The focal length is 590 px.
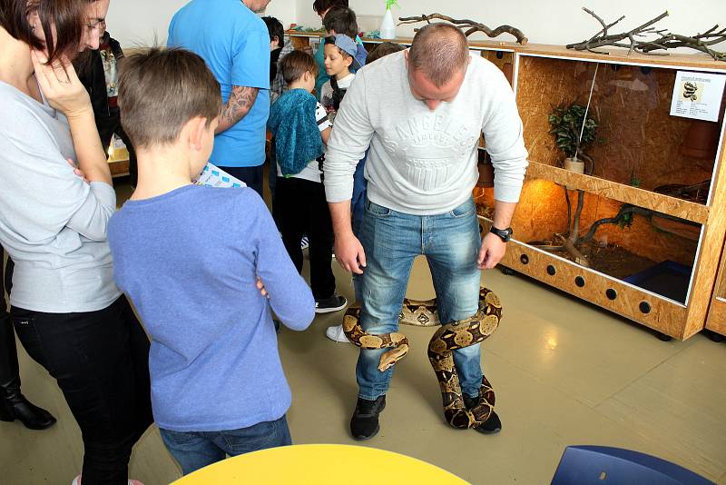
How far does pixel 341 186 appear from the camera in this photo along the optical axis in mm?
2326

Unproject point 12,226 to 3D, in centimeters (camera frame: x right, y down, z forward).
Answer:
(-85, -4, 144)

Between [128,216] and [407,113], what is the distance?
116 cm

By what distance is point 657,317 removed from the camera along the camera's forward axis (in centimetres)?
332

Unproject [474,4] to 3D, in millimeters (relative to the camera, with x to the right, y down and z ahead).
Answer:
(897, -1922, 4781)

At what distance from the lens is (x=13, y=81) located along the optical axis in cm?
144

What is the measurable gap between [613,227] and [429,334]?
1.33m

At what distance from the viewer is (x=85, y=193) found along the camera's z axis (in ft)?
4.73

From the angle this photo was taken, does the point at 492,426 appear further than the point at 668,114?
No

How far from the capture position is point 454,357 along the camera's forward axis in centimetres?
259

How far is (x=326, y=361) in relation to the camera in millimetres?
3143

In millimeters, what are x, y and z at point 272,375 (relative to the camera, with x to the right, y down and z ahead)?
(-222, 326, 1455)

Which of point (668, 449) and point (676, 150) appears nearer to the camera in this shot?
point (668, 449)

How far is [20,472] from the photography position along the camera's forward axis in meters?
2.37

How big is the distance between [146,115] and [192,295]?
0.40 meters

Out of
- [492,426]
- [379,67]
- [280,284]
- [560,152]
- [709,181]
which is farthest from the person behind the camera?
[560,152]

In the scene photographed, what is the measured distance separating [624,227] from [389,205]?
1908 mm

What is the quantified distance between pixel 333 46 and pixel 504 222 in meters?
1.68

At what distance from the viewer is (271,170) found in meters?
3.45

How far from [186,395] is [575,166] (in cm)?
306

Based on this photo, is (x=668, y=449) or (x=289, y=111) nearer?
(x=668, y=449)

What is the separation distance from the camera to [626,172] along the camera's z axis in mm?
3564

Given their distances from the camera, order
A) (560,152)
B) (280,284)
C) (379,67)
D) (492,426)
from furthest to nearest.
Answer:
(560,152)
(492,426)
(379,67)
(280,284)
